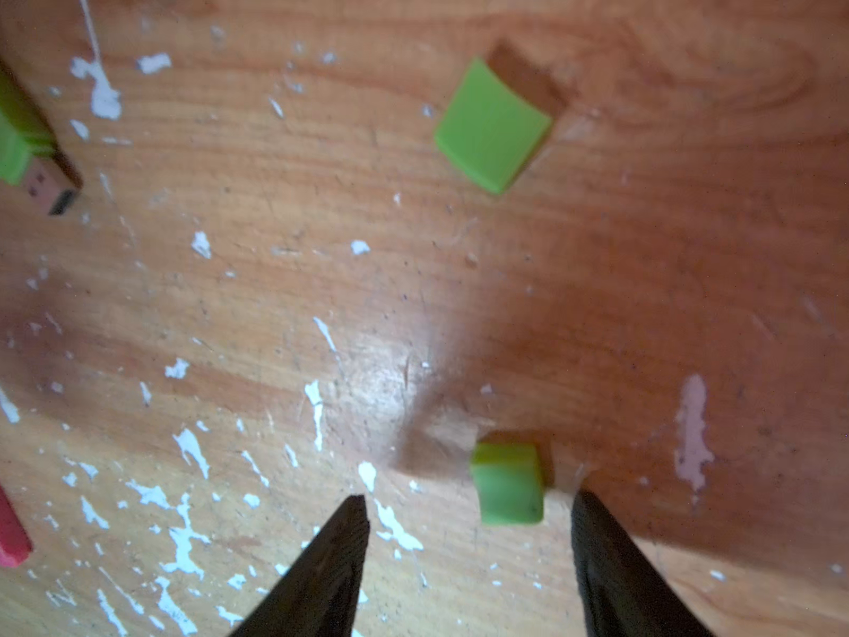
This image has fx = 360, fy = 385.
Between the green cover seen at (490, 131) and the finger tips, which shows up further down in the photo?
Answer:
In the photo, the finger tips appear further down.
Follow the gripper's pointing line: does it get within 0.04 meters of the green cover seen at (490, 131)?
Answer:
No.
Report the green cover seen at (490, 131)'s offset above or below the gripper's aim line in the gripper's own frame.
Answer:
It's 3.4 inches up.
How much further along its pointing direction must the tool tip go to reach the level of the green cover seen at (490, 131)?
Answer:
0.6 inches more.
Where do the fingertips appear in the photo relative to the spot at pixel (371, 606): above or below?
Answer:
In the photo, the fingertips are above the spot at pixel (371, 606).
